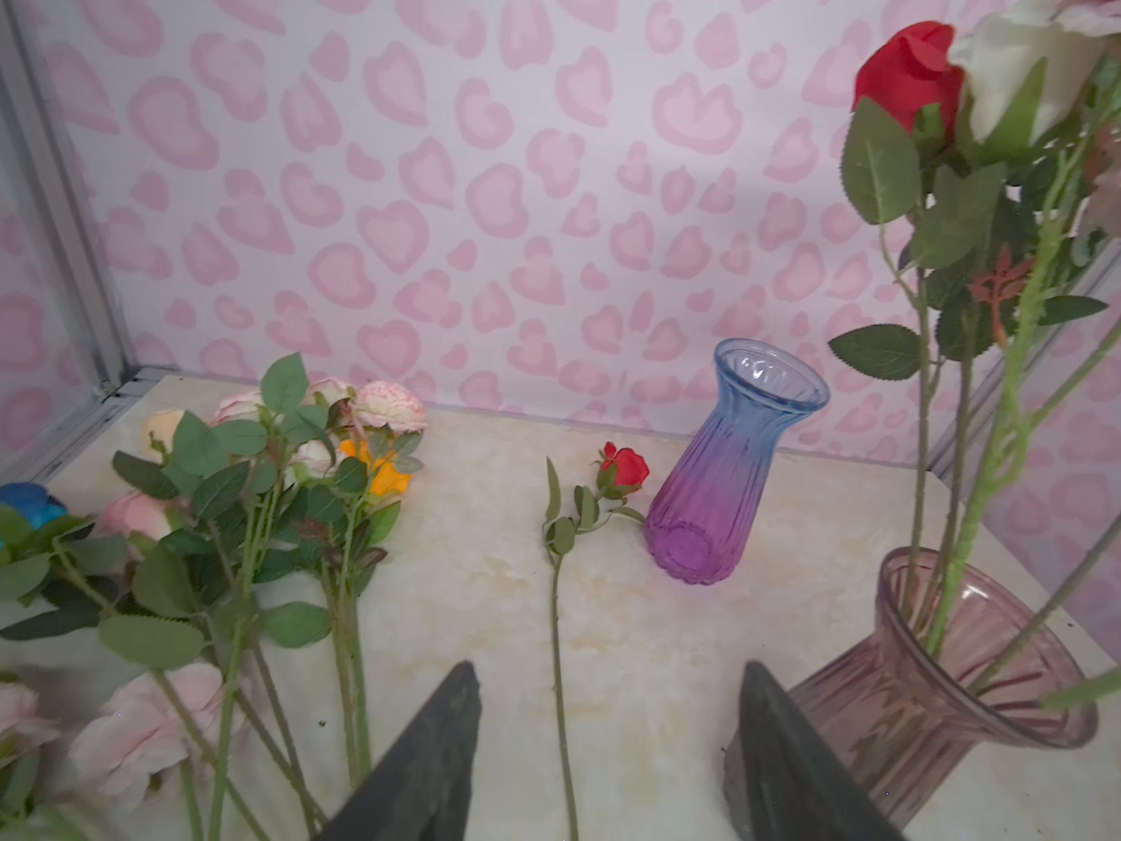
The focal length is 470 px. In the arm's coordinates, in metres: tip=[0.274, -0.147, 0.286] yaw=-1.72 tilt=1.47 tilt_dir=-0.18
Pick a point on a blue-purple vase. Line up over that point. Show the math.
Blue-purple vase: pixel (729, 474)
Going straight down, the gripper lands: below the picture
Gap right in the picture ≈ 0.158 m
Gap up in the picture ≈ 0.275 m
Picture right, in the arm's axes = (cos(yaw), sin(yaw)) = (cos(-1.72), sin(-1.72)) = (-0.149, -0.989)
Picture up, in the arm's axes = (-sin(yaw), cos(yaw)) = (0.989, -0.149)
Move = gap right * picture right + gap up * picture up = 0.158 * (-0.149, -0.989) + 0.275 * (0.989, -0.149) = (0.248, -0.197) m
New position = tip + move = (0.274, -0.147) + (0.248, -0.197) = (0.522, -0.344) m
Distance to move = sqrt(0.248^2 + (-0.197)^2) = 0.317 m
Lined up before the move (within 0.02 m)? 0.317 >= 0.02, so no
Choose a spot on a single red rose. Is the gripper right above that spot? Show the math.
Single red rose: pixel (624, 467)
Going straight down, the gripper lands: below the picture
Gap right in the picture ≈ 0.091 m
Gap up in the picture ≈ 0.369 m
Picture right, in the arm's axes = (cos(yaw), sin(yaw)) = (cos(-1.72), sin(-1.72)) = (-0.149, -0.989)
Picture up, in the arm's axes = (-sin(yaw), cos(yaw)) = (0.989, -0.149)
Move = gap right * picture right + gap up * picture up = 0.091 * (-0.149, -0.989) + 0.369 * (0.989, -0.149) = (0.351, -0.145) m
New position = tip + move = (0.274, -0.147) + (0.351, -0.145) = (0.625, -0.292) m
Distance to move = sqrt(0.351^2 + (-0.145)^2) = 0.380 m
Lined up (within 0.02 m)? 0.380 >= 0.02, so no
